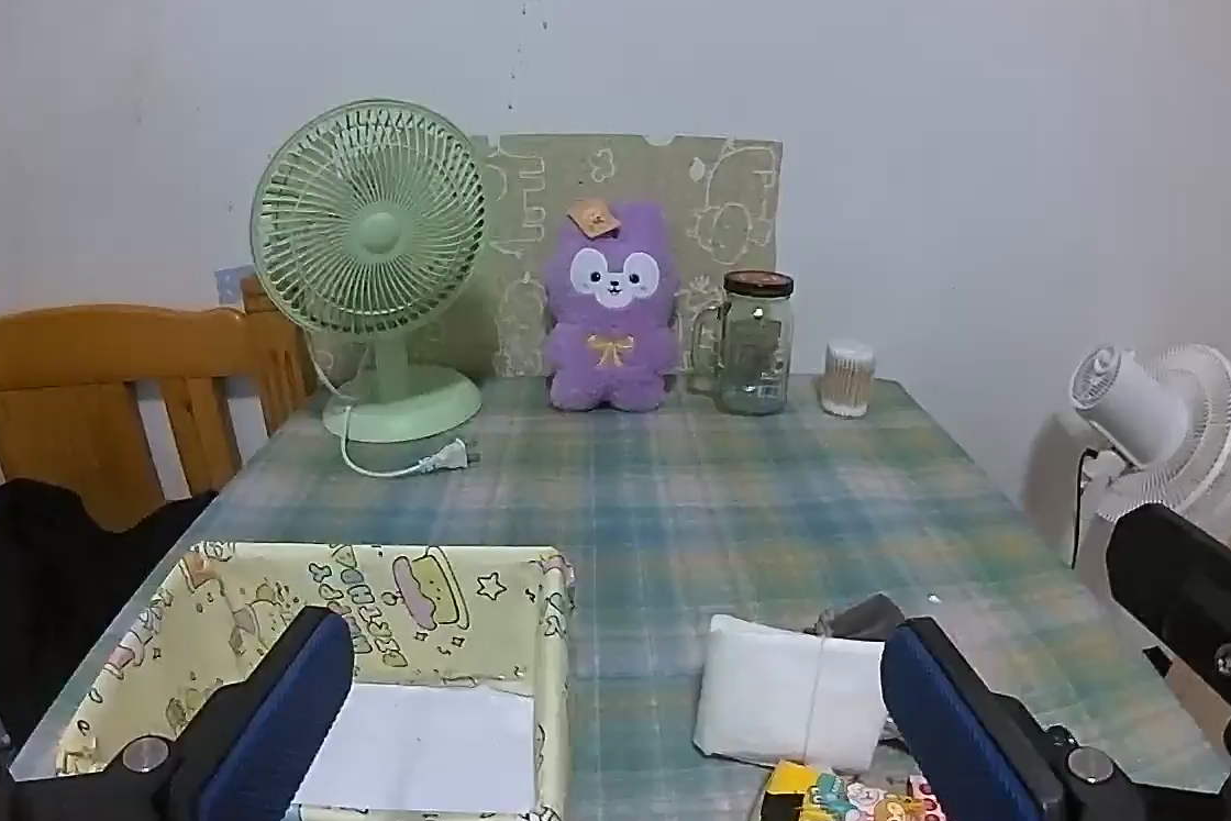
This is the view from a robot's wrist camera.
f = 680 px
In this shot, the vertical image direction of the green desk fan with respect to the purple plush is up.
The yellow cartoon-print fabric box seen at (x=431, y=616) lies, in relation to the white cloth seen at (x=779, y=695), on the left side of it in the image.
The horizontal direction the white cloth seen at (x=779, y=695) must move in the image to reach the green desk fan is left.
Vertical direction in the photo, the yellow cartoon-print fabric box seen at (x=431, y=616) to the purple plush: up.
